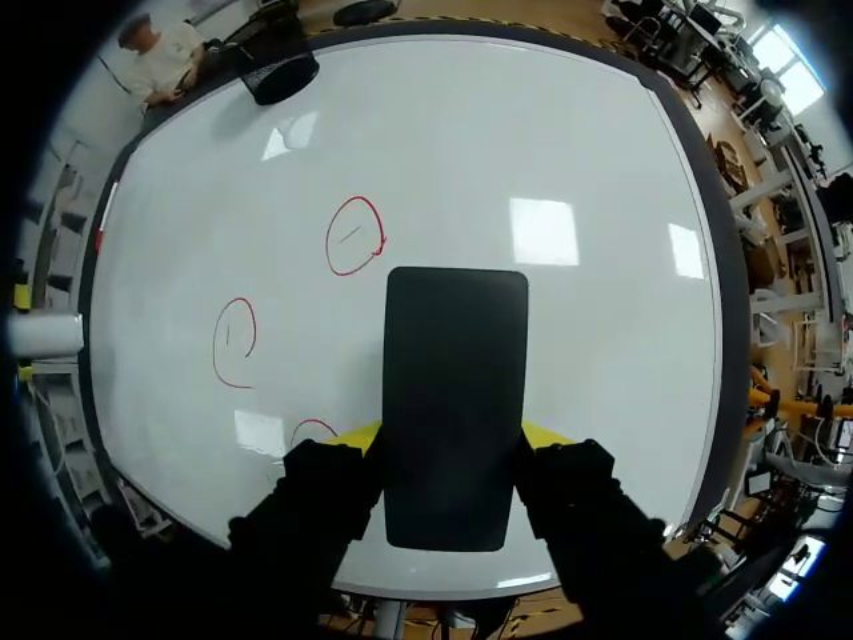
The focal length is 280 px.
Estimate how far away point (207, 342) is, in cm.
17.4
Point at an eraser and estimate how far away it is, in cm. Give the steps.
Position in the image: (453, 402)
Edges: (383, 406), (522, 413)
Apparent size = √((522 − 383)² + (413 − 406)²) = 139 px
True size ≈ 4.9 cm
Depth = focal length × true size / apparent size = 280 × 4.9 / 139 = 9.9 cm
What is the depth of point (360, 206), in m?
0.18
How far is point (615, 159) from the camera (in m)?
0.19
